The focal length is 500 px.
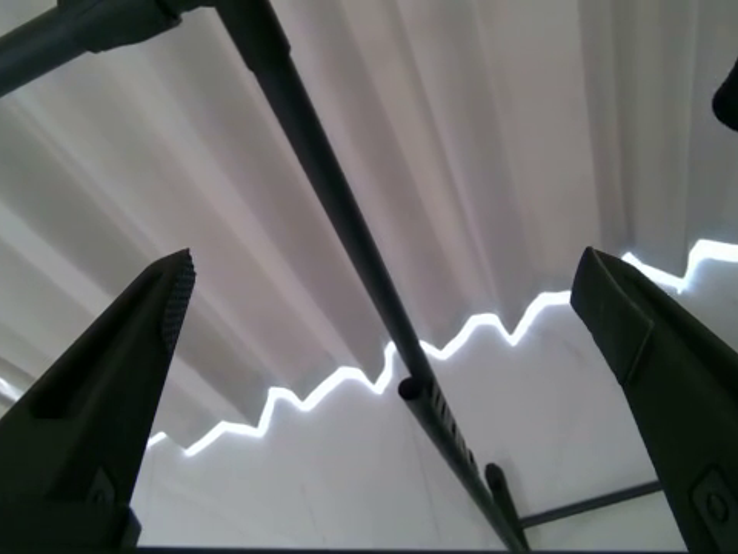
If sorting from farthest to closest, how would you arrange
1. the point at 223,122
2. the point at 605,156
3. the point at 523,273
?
the point at 523,273, the point at 605,156, the point at 223,122

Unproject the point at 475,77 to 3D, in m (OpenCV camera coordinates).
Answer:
(0.177, -0.333, 0.842)

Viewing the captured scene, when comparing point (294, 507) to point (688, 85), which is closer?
point (688, 85)

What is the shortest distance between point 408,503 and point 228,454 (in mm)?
516

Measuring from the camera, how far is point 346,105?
83.4 centimetres

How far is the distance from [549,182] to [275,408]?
0.90 metres

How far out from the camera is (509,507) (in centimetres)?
101.4

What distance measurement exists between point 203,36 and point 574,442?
40.81 inches

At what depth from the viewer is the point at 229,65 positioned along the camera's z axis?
743 millimetres

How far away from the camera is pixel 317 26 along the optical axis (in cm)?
72.9

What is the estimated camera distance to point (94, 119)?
0.76m

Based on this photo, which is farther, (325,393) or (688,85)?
(325,393)

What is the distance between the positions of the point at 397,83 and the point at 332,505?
0.92 m

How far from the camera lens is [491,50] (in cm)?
81.1

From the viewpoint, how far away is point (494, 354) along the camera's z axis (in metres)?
1.26

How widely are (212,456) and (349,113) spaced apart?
3.254ft

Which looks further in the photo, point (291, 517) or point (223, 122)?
point (291, 517)

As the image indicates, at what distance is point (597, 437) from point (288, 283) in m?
0.73

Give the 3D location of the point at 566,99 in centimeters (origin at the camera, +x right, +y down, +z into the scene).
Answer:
(34.8, -31.5, 89.9)

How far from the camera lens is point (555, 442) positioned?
3.564 ft

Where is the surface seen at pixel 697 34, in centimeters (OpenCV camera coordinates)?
(54.3, -40.2, 85.0)

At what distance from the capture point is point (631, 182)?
1.09m

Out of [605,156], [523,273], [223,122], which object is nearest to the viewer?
[223,122]
